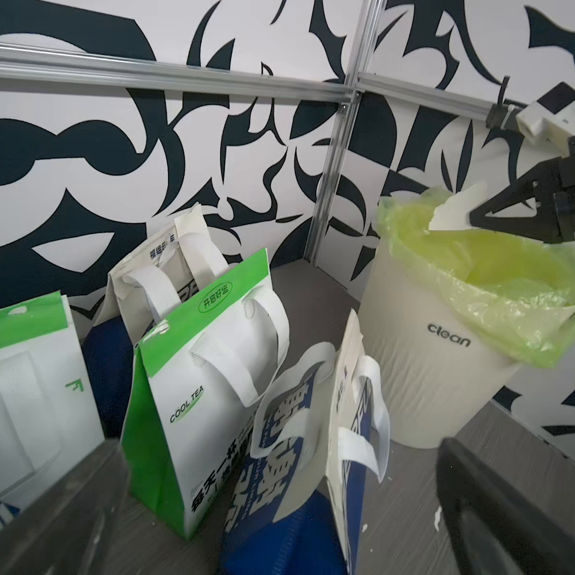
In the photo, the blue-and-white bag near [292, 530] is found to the right of the gripper.
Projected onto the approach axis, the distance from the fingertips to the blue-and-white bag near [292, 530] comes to 8 centimetres.
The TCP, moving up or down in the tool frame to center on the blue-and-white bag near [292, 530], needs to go 19 centimetres down.
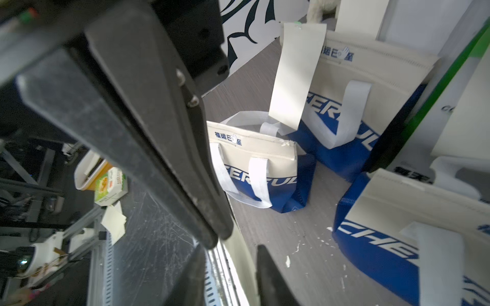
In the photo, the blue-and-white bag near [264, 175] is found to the right of the gripper.
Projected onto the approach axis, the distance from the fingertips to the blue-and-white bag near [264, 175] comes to 14 centimetres.
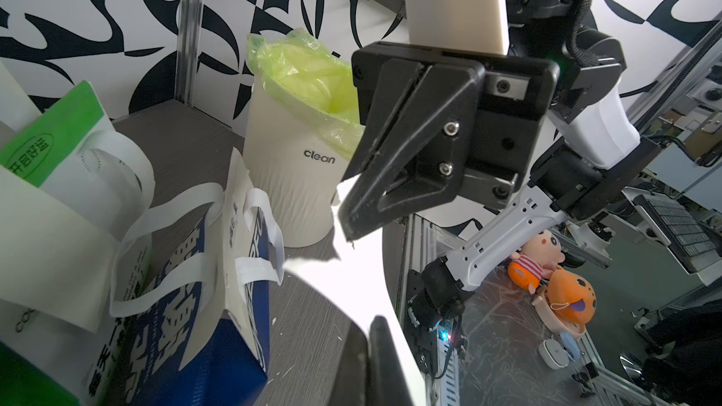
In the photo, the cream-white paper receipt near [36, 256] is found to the left of the gripper.
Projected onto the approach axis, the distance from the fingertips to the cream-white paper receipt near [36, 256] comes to 9 centimetres.
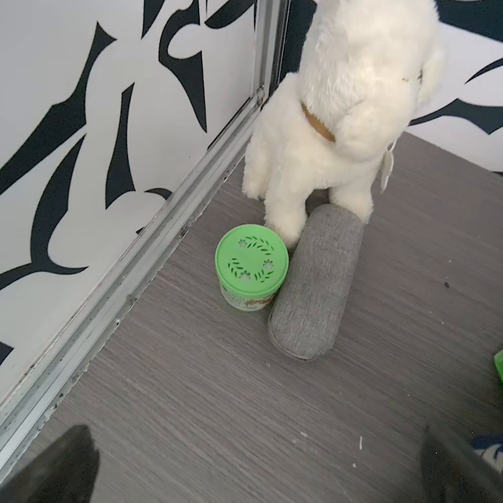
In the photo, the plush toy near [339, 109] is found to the right of the gripper.
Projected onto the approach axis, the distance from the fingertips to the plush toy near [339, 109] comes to 20 centimetres.
